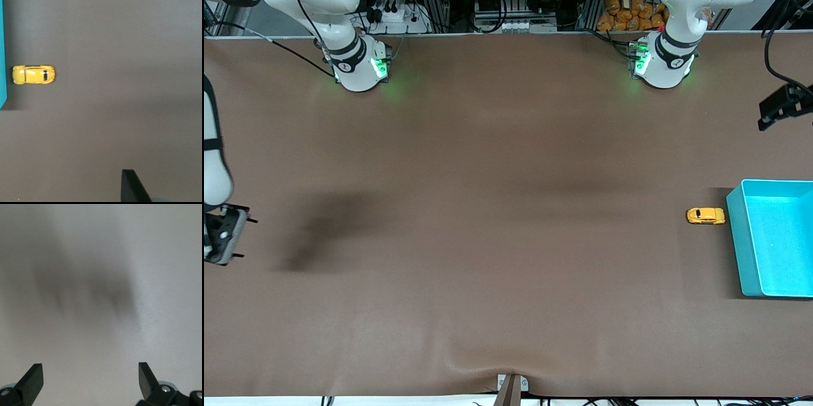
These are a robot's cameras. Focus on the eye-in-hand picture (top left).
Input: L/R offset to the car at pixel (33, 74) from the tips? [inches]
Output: 2.8 in left
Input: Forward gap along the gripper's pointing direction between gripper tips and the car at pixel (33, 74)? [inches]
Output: 17.2 in
